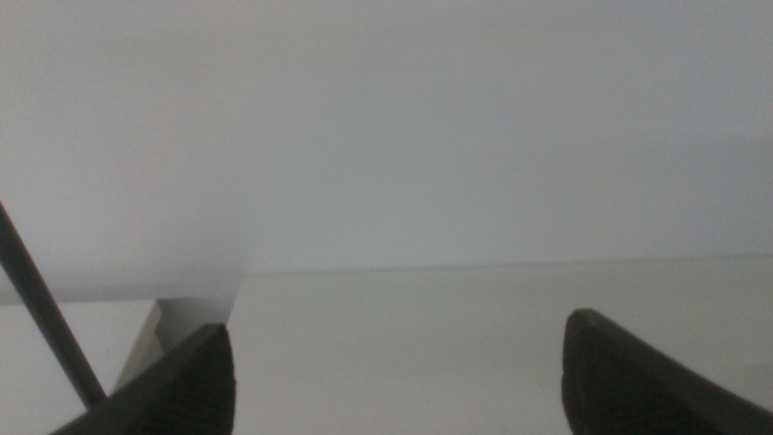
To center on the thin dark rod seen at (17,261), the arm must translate left.
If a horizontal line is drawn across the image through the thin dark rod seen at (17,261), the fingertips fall below it.
